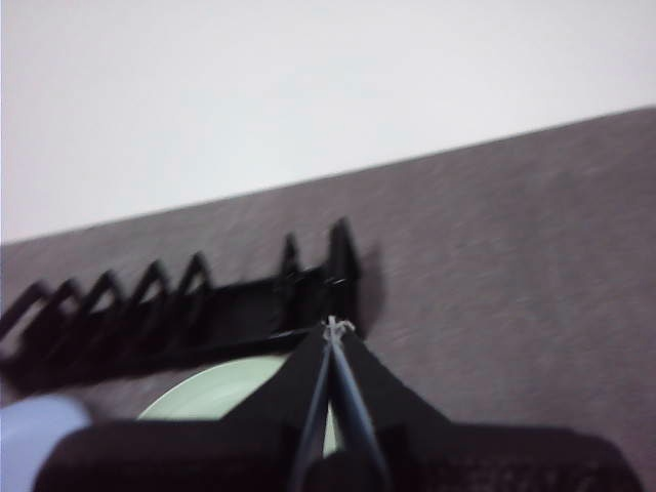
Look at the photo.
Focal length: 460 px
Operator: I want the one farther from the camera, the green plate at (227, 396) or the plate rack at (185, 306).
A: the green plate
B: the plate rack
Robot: B
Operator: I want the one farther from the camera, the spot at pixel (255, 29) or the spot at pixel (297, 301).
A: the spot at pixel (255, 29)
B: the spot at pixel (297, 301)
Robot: A
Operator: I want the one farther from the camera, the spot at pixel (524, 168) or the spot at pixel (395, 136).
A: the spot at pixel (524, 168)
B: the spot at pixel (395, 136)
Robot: B
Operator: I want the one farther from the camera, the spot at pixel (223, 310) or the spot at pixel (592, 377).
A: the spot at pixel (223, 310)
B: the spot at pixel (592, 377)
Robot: A
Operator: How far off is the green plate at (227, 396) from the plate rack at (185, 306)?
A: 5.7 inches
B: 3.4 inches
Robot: A
